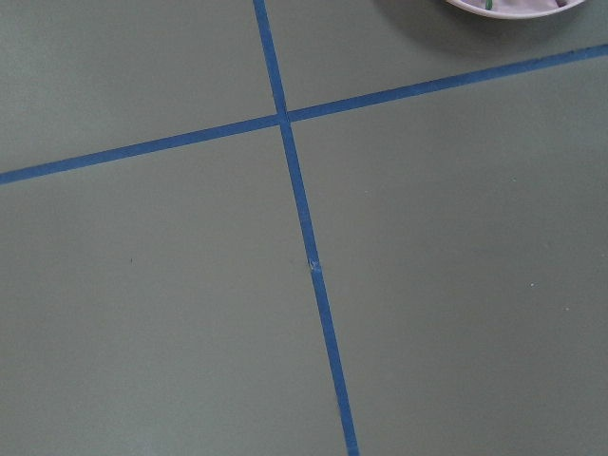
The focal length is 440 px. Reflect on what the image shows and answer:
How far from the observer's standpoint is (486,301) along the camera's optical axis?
1.278 feet

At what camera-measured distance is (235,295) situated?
15.42 inches

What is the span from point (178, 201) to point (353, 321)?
188mm

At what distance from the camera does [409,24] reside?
39.1cm

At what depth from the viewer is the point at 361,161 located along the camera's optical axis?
391 mm

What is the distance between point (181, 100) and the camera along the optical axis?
393mm

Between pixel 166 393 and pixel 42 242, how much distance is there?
174 millimetres

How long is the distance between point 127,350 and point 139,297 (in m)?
0.05

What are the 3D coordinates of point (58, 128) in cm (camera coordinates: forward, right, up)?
(39.4, -22.0, 9.1)

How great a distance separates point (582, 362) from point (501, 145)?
0.20 meters

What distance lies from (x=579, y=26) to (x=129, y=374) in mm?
506

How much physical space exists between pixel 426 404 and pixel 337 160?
229 millimetres

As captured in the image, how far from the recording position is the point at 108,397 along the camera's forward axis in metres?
0.39

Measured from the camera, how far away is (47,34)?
1.294ft

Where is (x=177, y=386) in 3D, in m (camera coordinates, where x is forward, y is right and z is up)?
(0.392, -0.113, -0.138)

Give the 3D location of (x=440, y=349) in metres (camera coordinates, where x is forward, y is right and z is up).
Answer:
(0.390, 0.120, -0.105)

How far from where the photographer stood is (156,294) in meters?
0.39

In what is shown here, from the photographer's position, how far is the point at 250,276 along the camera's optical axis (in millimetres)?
392
